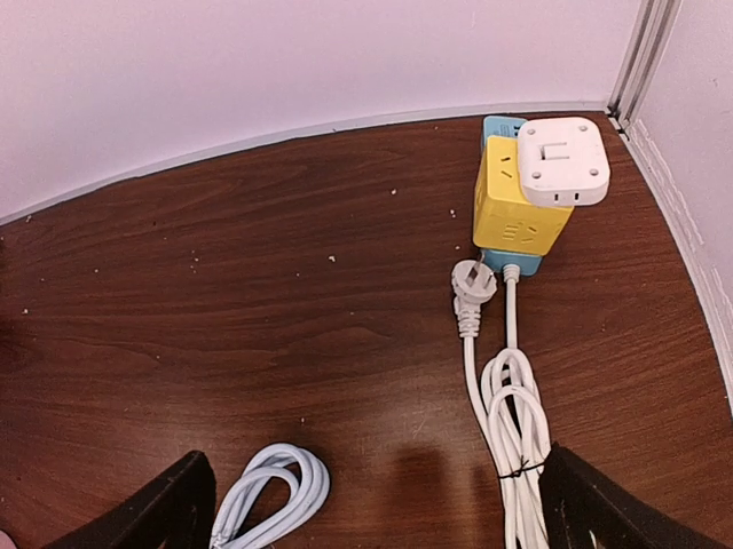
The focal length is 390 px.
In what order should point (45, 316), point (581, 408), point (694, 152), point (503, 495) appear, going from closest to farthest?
point (503, 495), point (581, 408), point (694, 152), point (45, 316)

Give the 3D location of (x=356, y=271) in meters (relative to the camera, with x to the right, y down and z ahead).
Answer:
(-0.013, 0.000, 0.323)

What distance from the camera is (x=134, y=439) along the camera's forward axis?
27.3 centimetres

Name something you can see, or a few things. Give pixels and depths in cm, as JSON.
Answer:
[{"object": "yellow cube", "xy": [515, 212], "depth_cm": 23.5}, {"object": "loose white plug", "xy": [472, 286], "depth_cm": 27.1}, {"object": "white cube", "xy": [561, 160], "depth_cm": 21.8}, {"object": "teal strip", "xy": [521, 261], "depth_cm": 28.3}]

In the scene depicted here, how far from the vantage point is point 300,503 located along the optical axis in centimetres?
22.7

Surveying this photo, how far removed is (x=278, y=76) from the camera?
37.0 centimetres

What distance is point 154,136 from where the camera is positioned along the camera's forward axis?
0.41 m

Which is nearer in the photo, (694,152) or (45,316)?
(694,152)

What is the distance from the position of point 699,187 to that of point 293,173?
440mm

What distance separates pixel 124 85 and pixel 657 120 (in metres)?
0.63

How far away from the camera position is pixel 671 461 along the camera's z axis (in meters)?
0.21

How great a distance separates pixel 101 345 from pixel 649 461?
497 millimetres

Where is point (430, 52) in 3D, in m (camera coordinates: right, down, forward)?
(0.060, -0.229, 0.358)

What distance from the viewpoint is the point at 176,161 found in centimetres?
42.8

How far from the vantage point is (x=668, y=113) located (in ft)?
1.10

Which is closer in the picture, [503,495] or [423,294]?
[503,495]

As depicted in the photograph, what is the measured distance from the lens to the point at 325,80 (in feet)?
1.25

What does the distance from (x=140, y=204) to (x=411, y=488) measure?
0.41 m
